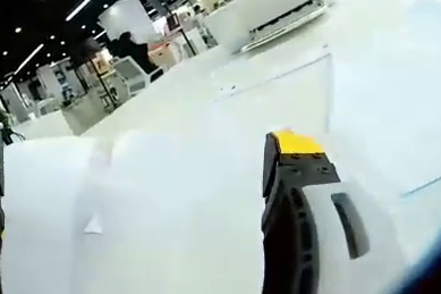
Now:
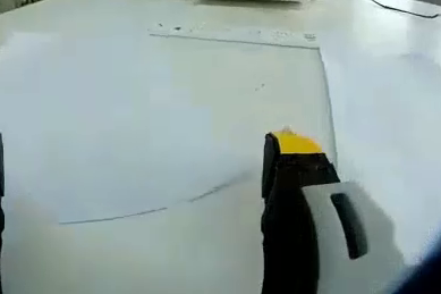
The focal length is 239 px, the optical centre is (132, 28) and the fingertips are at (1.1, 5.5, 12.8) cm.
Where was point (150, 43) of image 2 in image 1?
[216, 109]
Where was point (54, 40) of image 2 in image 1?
[152, 130]
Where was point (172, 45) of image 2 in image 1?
[232, 104]
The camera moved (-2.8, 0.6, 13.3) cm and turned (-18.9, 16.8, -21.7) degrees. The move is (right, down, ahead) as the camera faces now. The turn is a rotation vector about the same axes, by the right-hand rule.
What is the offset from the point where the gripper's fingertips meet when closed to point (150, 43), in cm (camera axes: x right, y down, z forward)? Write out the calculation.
Same point in image 1: (216, 109)
Lens distortion: too large to triangulate
Depth by eye ≈ 30.5 cm
Right of the camera = (x − centre x) × depth / focal length = (150 − 132) × 30.5 / 239 = 2.3 cm
Down from the camera = (y − centre y) × depth / focal length = (43 − 28) × 30.5 / 239 = 1.9 cm
From the fingertips = (right, down, depth) − fingertips = (2.3, 1.9, 30.5) − (1.1, 5.5, 12.8) = (1.2, -3.6, 17.7) cm
Between the fingers? no
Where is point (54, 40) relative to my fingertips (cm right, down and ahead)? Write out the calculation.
Same point in image 1: (152, 130)
Lens distortion: small
With the camera's turn undone = (152, 130) rotated by (18.9, -16.8, 21.7) degrees = (60, 36)
Shift in x = 60 − 54 = 6 px, too small to triangulate
Depth by eye ≈ 35.2 cm
Right of the camera ≈ -11.9 cm
Down from the camera ≈ 1.8 cm
From the fingertips = (right, down, depth) − fingertips = (-11.9, 1.8, 35.2) − (1.1, 5.5, 12.8) = (-13.0, -3.7, 22.4) cm
Between the fingers? no
